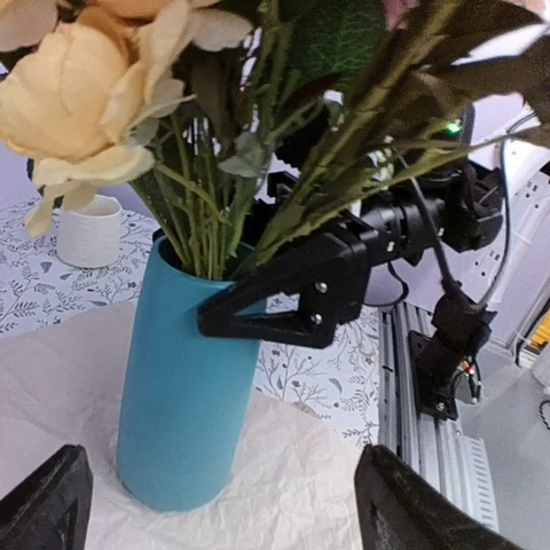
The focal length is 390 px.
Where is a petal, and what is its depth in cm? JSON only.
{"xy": [221, 29], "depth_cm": 8.4}
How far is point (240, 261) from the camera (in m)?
0.209
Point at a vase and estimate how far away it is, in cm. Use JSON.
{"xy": [188, 383], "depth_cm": 21.5}
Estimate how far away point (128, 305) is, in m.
0.510
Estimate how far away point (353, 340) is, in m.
0.571
